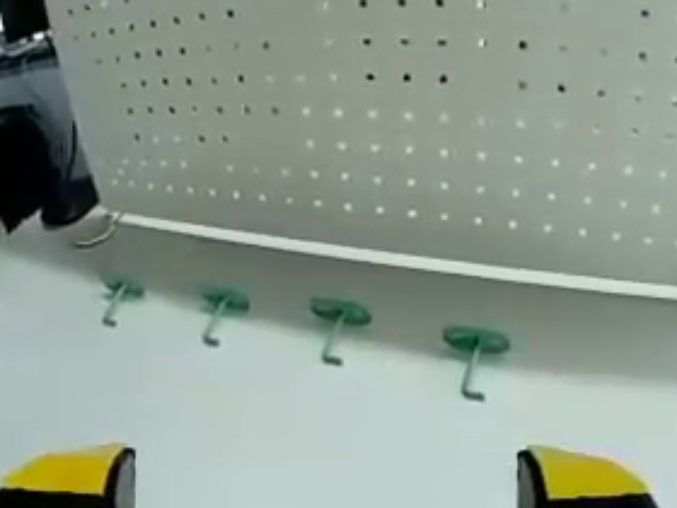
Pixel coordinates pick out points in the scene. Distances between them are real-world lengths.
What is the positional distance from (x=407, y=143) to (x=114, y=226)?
0.33 metres

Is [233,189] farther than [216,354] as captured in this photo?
Yes

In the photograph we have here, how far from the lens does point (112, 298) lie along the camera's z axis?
41.0 centimetres

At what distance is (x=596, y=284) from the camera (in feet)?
1.17

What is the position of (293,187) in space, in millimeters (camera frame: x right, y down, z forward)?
(-36, -53, 409)

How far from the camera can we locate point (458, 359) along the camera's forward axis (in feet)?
1.06

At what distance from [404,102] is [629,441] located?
25.9 cm

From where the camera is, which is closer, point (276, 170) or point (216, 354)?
point (216, 354)

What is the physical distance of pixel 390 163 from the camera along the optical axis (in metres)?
0.36

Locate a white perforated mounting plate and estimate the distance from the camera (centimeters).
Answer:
(482,8), 27.8 centimeters

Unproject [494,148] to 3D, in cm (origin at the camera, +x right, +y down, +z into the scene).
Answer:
(10.6, -6.9, 32.9)

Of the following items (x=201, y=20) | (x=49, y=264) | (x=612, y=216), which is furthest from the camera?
(x=49, y=264)

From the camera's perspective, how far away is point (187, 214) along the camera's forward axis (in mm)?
473

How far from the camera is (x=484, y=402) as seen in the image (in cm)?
29.1

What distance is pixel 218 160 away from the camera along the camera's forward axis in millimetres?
421

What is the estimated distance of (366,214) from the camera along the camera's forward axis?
1.305 feet

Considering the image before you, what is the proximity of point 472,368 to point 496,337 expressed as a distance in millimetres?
27

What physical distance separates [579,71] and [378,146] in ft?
0.49
